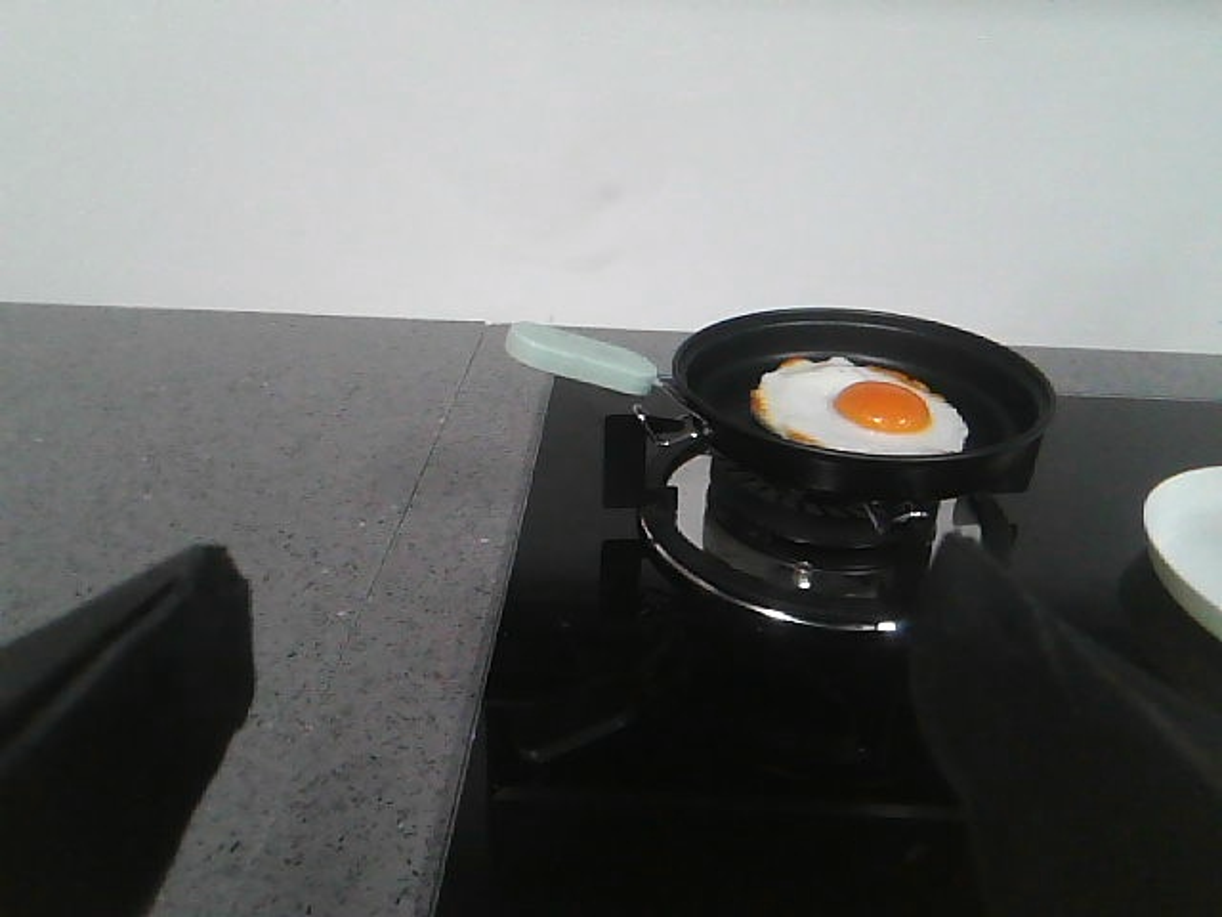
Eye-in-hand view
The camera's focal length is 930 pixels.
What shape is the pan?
Round
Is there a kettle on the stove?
No, there's no kettle.
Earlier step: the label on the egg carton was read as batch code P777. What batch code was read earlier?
P777
How long is the pale green handle at (573, 356) please? Answer in millimeters.
about 65 mm
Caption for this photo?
A fried egg sits in a pan on a black stove beside a grey counter.
